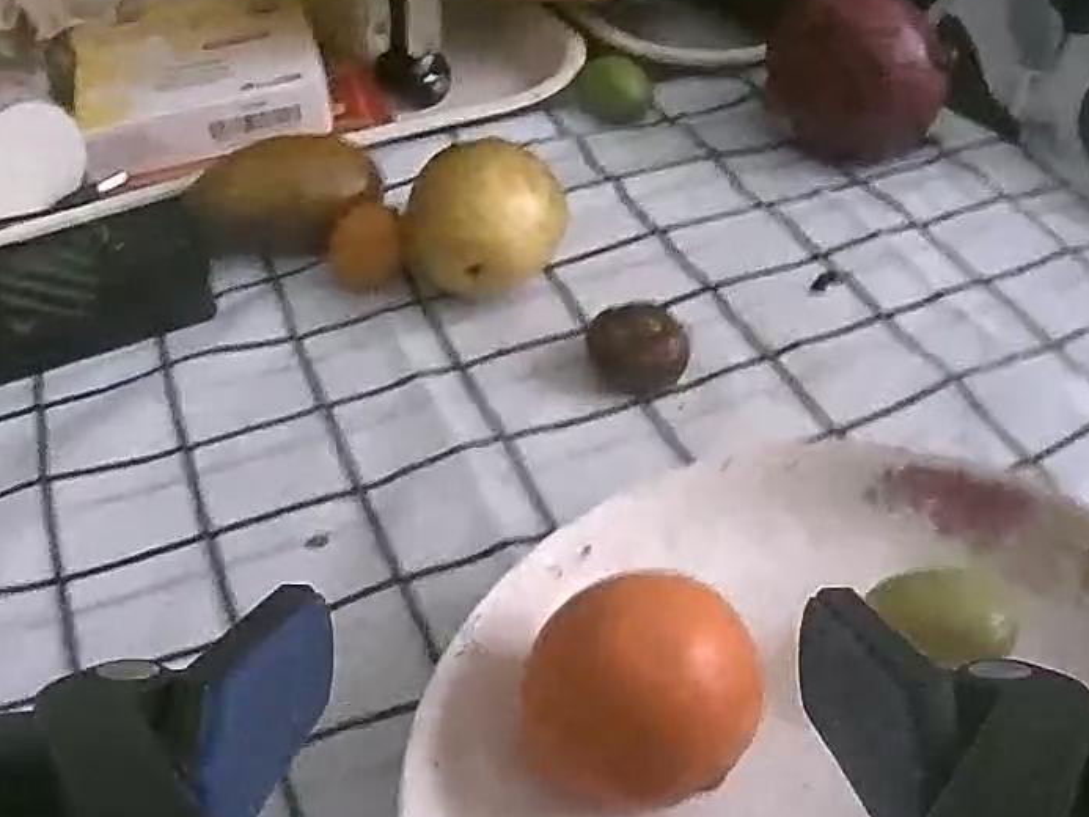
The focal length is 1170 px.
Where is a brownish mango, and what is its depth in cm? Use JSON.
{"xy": [283, 190], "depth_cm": 41.6}
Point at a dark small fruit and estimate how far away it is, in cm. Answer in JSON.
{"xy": [637, 348], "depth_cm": 36.4}
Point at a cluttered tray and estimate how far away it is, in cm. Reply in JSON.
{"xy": [484, 93], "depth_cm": 52.2}
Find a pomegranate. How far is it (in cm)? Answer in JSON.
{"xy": [857, 69], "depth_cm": 44.2}
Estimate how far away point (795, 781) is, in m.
0.255
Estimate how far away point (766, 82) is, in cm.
48.0
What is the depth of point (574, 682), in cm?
22.9
